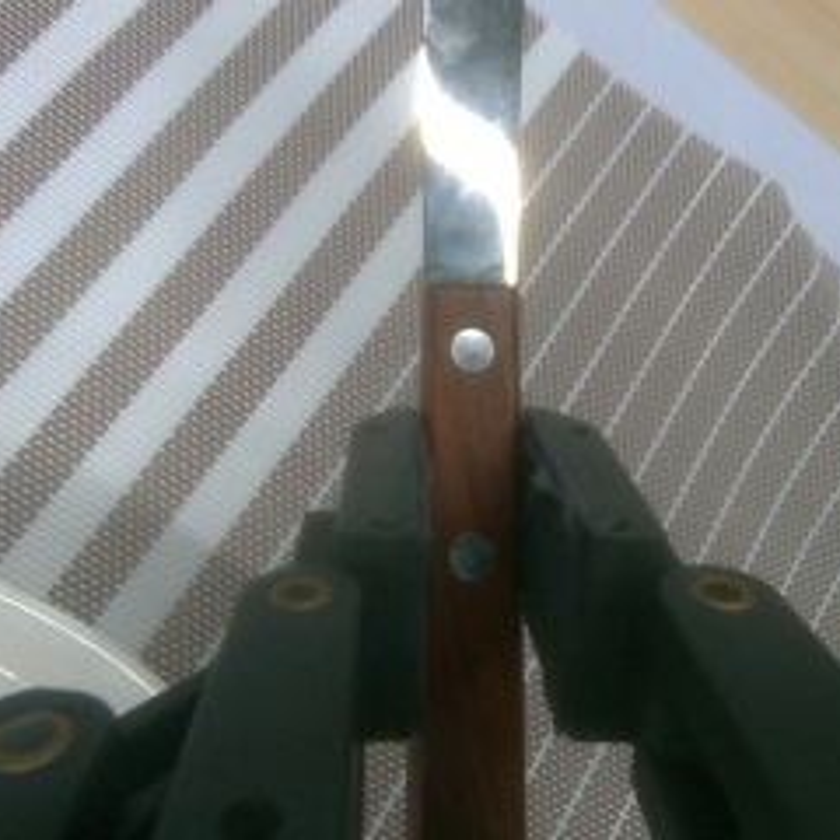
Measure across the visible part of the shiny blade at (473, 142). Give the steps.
Physical span ≈ 1.0 cm
Edge pixels: (424, 141), (511, 143)
Apparent span = √((511 - 424)² + (143 - 141)²) = 87 px
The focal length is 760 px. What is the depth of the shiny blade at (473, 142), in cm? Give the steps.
Distance from the camera = focal length · physical span / apparent span = 760 · 1.0 / 87 = 8.7 cm
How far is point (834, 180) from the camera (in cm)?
23.4
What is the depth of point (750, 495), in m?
0.209
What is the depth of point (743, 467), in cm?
20.9
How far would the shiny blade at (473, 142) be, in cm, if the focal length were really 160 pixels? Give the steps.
Distance from the camera = focal length · physical span / apparent span = 160 · 1.0 / 87 = 1.8 cm
